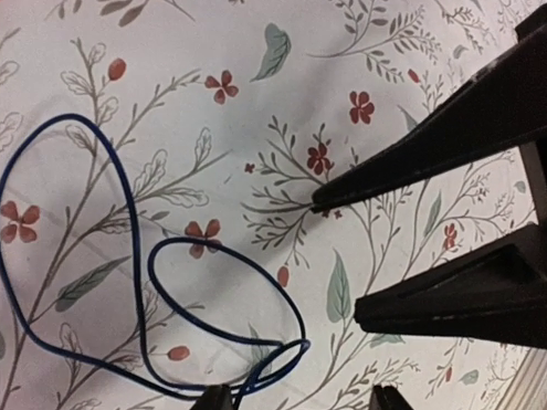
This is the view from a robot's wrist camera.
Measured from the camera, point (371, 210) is 17.0 cm away.
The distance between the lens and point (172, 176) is 12.4 cm.
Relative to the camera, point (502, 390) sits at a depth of 25.5 cm.
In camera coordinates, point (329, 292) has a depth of 15.7 cm.
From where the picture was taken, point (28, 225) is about 9.9 cm away.
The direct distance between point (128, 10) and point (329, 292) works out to 13.6 cm.
